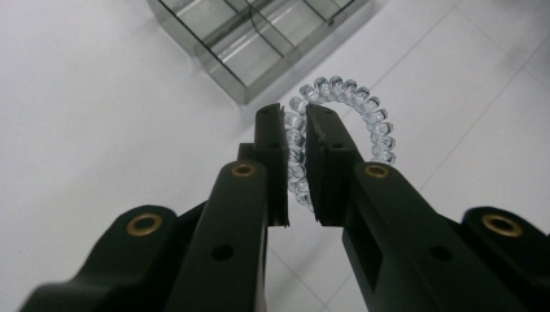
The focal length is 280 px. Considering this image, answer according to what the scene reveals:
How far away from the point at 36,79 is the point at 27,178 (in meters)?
0.081

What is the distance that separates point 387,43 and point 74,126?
28.7cm

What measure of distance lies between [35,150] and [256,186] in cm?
22.8

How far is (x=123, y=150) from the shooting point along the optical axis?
223 millimetres

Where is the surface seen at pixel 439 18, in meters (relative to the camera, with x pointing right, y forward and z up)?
(0.169, 0.288, 0.142)

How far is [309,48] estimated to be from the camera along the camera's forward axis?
0.258 metres

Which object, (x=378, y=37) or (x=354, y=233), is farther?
(x=378, y=37)

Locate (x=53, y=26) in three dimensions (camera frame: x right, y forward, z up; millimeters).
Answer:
(-188, 238, 110)

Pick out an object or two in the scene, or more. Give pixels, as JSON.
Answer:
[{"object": "clear compartment box", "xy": [260, 39]}]

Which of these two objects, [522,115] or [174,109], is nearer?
[174,109]

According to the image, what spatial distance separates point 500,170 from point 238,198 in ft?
0.954

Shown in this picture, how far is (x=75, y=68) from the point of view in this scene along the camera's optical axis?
0.232 metres

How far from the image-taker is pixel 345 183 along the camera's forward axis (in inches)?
3.51

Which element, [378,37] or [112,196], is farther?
[378,37]

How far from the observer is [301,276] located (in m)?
0.218

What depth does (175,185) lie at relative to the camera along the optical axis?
22.2 cm

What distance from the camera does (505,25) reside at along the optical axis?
297mm

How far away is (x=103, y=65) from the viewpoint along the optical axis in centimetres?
23.6
